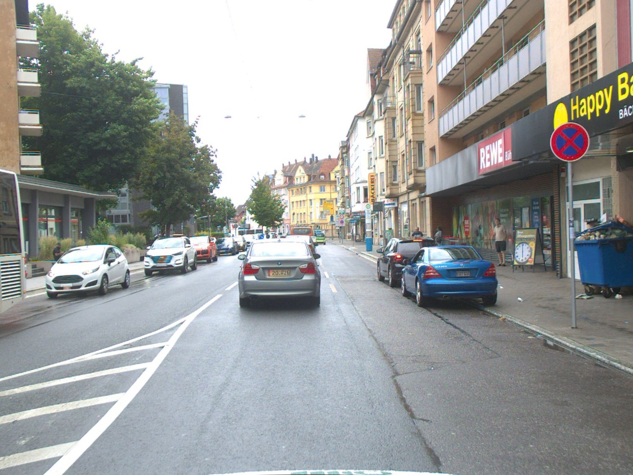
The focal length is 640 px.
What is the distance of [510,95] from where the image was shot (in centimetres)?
2330

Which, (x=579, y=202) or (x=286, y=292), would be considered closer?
(x=286, y=292)

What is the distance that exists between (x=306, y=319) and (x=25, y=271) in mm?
6053

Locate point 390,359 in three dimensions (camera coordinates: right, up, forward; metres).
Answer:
(0.91, -1.43, 7.92)

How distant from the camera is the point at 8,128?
42.4 meters

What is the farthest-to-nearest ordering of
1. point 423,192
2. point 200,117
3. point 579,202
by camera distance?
1. point 200,117
2. point 423,192
3. point 579,202

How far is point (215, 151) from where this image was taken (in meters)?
66.7

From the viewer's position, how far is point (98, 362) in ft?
26.2

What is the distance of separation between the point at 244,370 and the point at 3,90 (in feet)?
137

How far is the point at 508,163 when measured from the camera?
64.0ft

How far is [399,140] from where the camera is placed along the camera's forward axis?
48.7 m

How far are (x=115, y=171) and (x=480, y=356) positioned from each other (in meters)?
49.1

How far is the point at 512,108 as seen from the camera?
2561 cm

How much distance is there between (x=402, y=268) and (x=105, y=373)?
12610 mm

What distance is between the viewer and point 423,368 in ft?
24.6

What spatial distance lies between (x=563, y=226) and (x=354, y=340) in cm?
1159

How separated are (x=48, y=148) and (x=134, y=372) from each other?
50985mm

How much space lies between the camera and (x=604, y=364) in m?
7.94

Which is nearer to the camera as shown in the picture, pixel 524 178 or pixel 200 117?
pixel 524 178

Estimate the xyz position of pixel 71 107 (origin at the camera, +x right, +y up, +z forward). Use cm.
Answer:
(-1959, 990, 5077)

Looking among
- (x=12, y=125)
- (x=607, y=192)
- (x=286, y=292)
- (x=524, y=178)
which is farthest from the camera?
(x=12, y=125)

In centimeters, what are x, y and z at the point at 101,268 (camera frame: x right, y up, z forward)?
(-639, -87, 1892)

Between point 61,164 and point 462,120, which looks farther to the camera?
point 61,164
